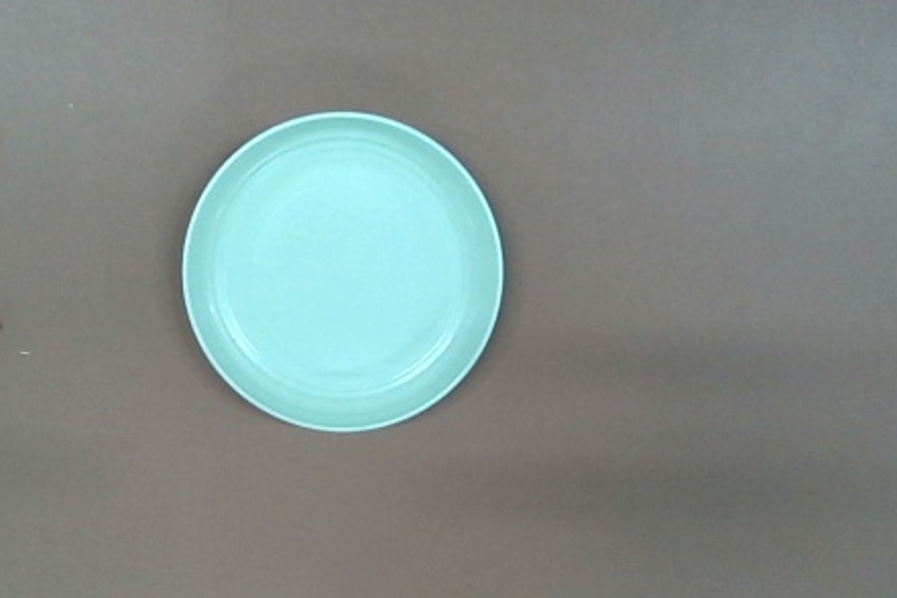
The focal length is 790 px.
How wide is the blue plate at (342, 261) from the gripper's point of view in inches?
7.7

